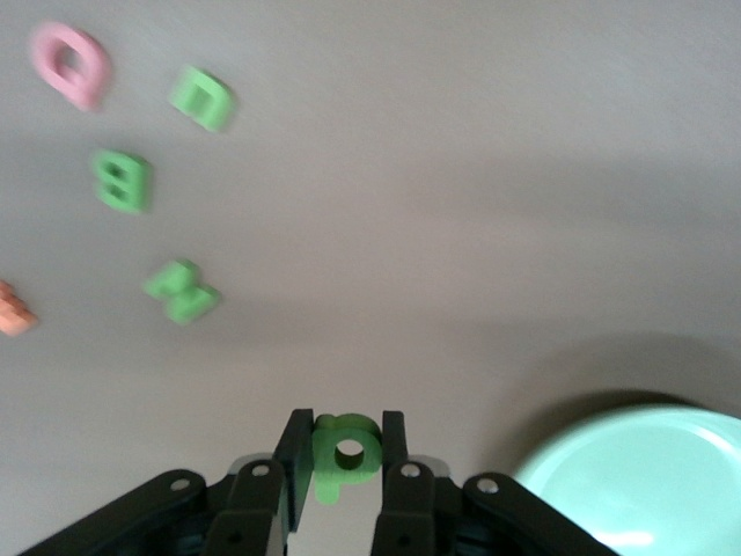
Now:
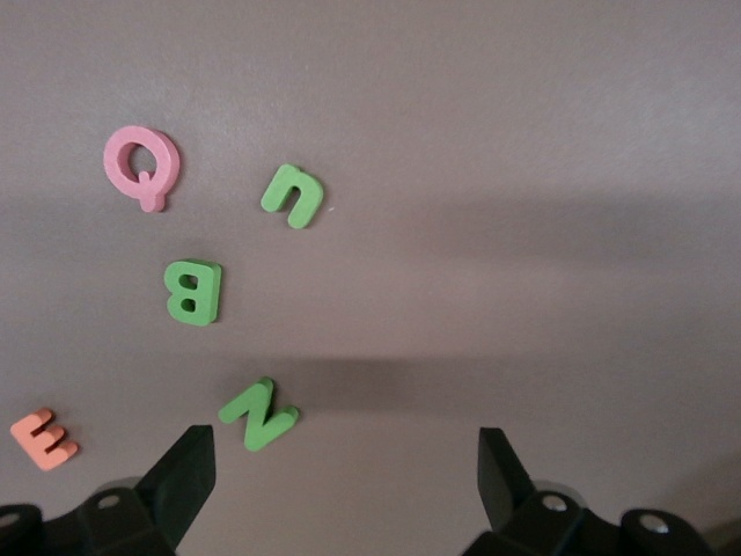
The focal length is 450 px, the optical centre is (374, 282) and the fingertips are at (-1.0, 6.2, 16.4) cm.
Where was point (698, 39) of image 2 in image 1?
out of view
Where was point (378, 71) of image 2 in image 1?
out of view
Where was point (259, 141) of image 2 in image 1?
[172, 46]
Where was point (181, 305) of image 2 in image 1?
[111, 192]
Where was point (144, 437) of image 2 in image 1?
[87, 310]
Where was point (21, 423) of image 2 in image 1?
out of view
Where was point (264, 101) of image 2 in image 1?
[175, 8]
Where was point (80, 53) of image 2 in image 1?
out of view
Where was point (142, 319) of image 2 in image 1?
[78, 203]
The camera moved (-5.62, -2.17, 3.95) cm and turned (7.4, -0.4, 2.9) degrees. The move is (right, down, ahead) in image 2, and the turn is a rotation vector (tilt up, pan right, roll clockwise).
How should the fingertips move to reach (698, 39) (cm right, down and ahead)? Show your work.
In image 1: out of view, so can't triangulate
Depth by eye ≈ 19.0 cm
Right of the camera = (x − centre x) × depth ÷ focal length = (698 − 374) × 19.0 ÷ 450 = 13.7 cm
Down from the camera = (y − centre y) × depth ÷ focal length = (39 − 282) × 19.0 ÷ 450 = -10.3 cm
Offset = (right, down, depth) − fingertips = (13.7, -10.3, 19.0) − (-1.0, 6.2, 16.4) = (14.7, -16.5, 2.6) cm
Between the fingers? no
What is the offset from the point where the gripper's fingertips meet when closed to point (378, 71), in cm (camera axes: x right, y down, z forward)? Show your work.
In image 1: out of view, so can't triangulate
Depth by eye ≈ 19.9 cm
Right of the camera = (x − centre x) × depth ÷ focal length = (378 − 374) × 19.9 ÷ 450 = 0.2 cm
Down from the camera = (y − centre y) × depth ÷ focal length = (71 − 282) × 19.9 ÷ 450 = -9.3 cm
Offset = (right, down, depth) − fingertips = (0.2, -9.3, 19.9) − (-1.0, 6.2, 16.4) = (1.2, -15.5, 3.5) cm
Between the fingers? no
